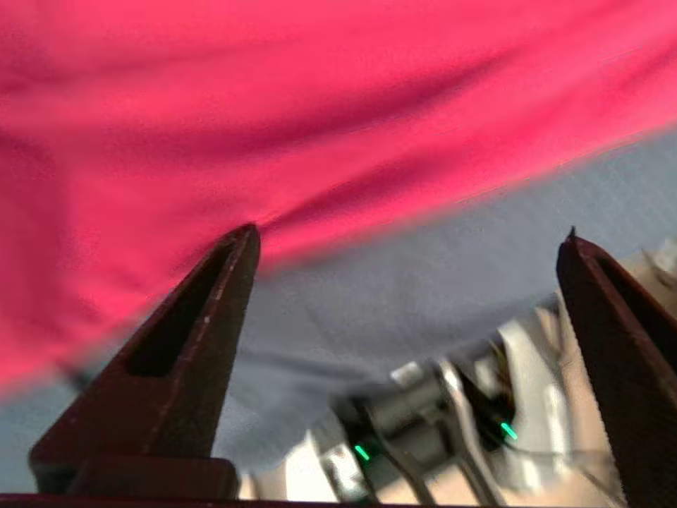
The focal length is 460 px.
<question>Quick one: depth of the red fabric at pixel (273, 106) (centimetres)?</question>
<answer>Depth: 12.8 cm.</answer>
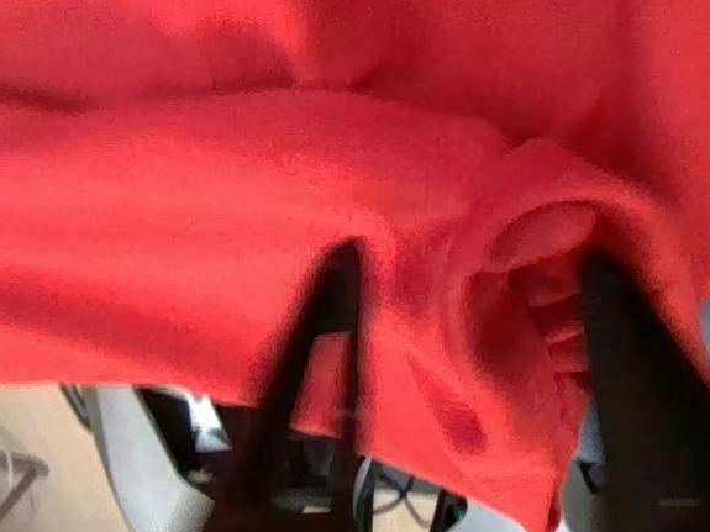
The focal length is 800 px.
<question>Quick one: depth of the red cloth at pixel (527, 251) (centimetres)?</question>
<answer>Depth: 11.5 cm.</answer>
